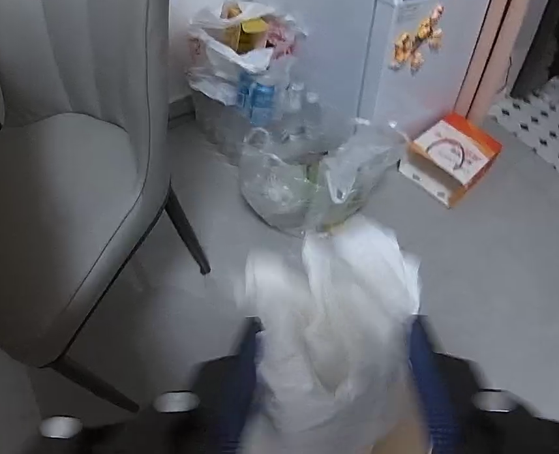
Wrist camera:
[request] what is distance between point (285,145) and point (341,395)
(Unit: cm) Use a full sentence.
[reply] Between point (285,145) and point (341,395), the distance is 87.4 centimetres.
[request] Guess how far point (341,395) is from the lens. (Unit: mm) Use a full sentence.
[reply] The range from the camera to point (341,395) is 115 millimetres.
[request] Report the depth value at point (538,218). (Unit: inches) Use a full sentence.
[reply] Relative to the camera, point (538,218) sits at a depth of 41.9 inches.
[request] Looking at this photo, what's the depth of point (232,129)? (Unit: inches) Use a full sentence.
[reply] Along the camera's viewing axis, point (232,129) is 41.7 inches out.
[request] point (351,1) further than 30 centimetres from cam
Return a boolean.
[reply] true
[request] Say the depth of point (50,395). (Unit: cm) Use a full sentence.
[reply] The range from the camera to point (50,395) is 78.1 centimetres.
